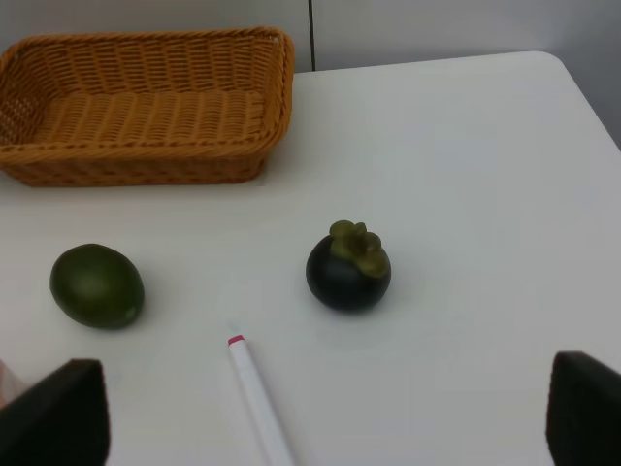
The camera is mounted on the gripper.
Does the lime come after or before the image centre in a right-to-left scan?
after
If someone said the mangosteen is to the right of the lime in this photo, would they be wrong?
no
